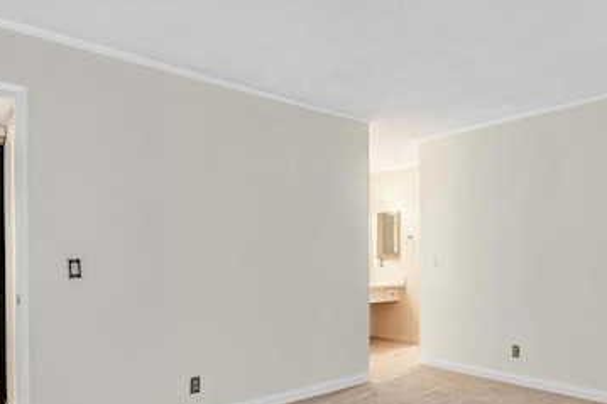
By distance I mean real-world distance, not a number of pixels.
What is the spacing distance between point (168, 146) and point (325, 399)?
241 centimetres

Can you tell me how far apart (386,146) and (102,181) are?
3434mm

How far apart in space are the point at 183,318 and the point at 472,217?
303cm

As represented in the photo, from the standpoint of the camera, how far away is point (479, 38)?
3.04 meters

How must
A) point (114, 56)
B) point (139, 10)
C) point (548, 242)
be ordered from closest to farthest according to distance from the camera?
point (139, 10), point (114, 56), point (548, 242)

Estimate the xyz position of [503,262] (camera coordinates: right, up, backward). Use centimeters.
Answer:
(199, -61, -458)

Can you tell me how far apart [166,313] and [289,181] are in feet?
4.91

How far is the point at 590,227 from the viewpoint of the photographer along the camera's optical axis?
3.94m

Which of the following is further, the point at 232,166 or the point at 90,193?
the point at 232,166

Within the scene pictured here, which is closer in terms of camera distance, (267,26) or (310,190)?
(267,26)

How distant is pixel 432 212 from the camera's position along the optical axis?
5373 millimetres

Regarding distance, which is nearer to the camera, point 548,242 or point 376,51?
point 376,51

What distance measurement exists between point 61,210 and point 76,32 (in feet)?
3.52

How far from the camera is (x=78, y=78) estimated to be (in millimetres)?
3401

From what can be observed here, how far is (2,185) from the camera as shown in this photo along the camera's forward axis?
4390 millimetres

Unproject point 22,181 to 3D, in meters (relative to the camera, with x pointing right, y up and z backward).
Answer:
(-1.62, 0.09, -3.15)

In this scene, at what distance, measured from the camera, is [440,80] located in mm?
3750

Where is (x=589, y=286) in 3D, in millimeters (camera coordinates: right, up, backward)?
(2487, -730, -3893)

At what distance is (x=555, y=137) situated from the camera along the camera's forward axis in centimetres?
428

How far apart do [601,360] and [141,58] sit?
427cm

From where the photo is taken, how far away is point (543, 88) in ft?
12.7

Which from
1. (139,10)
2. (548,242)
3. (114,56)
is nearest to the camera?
(139,10)

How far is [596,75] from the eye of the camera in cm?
356
